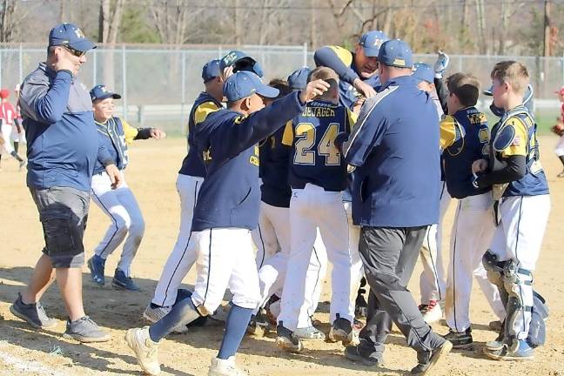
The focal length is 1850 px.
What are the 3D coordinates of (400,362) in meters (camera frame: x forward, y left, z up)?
(13.36, -0.86, -1.26)

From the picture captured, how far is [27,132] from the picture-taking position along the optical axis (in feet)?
46.0

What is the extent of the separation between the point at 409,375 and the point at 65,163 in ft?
10.4

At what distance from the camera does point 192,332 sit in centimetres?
1503

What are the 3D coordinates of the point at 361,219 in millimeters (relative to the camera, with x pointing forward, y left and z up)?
(12508, -538, -215)

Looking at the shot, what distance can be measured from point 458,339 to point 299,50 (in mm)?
48208

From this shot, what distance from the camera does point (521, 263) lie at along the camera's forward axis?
1337cm

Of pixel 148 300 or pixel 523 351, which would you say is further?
pixel 148 300

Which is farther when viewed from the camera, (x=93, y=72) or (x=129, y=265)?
(x=93, y=72)

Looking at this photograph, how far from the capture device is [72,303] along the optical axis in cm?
1409

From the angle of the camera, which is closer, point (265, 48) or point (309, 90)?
point (309, 90)

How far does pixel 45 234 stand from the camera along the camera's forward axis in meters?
14.0

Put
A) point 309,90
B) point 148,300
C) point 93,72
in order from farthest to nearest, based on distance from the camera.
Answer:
point 93,72
point 148,300
point 309,90

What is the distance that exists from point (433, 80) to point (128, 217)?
385 cm

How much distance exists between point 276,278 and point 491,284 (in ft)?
5.67

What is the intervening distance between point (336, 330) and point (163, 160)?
27109 millimetres

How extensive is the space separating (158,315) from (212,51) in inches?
1755

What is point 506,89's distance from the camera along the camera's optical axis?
13.2 meters

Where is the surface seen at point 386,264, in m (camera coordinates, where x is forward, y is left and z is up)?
(12.43, -0.70, -0.51)

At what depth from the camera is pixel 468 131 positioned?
1387 cm

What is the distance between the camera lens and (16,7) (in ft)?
250

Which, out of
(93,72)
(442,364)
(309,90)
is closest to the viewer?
(309,90)

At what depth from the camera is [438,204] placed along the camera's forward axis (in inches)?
500
